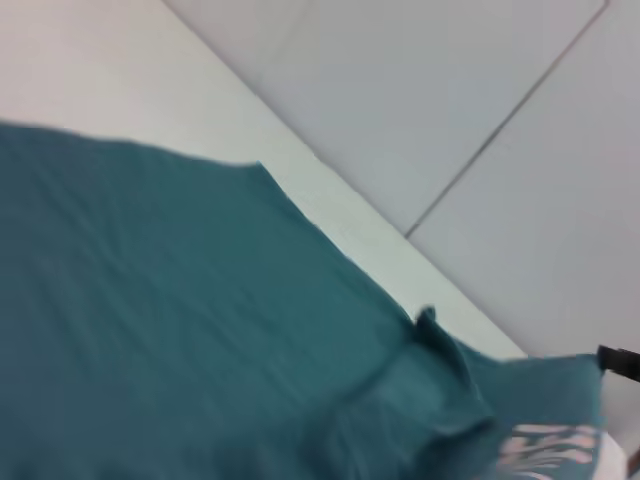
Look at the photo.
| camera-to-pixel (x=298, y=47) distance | 104.6 centimetres |
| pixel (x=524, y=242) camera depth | 89.0 centimetres |
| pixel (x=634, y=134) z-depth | 82.9 centimetres |
